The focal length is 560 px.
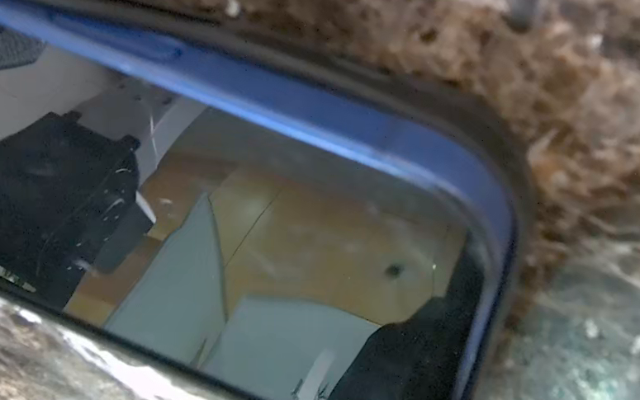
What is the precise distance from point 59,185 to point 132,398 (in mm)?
71

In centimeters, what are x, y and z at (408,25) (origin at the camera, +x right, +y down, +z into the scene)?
(1.1, -2.0, 6.6)

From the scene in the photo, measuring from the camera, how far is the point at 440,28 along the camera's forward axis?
6.4 cm

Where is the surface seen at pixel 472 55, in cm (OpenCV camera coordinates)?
(1.9, -1.6, 6.4)

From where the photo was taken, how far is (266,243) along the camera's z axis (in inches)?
3.79

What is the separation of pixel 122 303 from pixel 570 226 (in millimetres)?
90

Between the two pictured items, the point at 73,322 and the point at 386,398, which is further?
the point at 73,322

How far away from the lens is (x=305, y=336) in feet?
0.343

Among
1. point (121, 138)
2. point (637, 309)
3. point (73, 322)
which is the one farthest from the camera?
point (73, 322)

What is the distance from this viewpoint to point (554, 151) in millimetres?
66

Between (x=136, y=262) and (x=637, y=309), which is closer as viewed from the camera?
(x=637, y=309)

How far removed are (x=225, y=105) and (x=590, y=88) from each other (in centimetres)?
4.3

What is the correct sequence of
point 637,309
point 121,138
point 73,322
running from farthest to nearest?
point 73,322 > point 121,138 > point 637,309

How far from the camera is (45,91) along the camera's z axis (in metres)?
0.098

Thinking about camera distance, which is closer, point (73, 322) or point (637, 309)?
point (637, 309)

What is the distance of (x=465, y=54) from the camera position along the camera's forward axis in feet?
0.212

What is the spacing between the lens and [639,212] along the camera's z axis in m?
0.065

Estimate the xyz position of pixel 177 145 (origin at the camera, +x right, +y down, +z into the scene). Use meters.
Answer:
(-0.021, -0.008, 0.093)

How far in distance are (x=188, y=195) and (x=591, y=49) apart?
6.7 centimetres

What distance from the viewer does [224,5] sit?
7.7 cm

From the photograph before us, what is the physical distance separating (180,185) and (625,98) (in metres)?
0.070

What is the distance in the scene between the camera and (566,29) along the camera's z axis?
0.187 feet
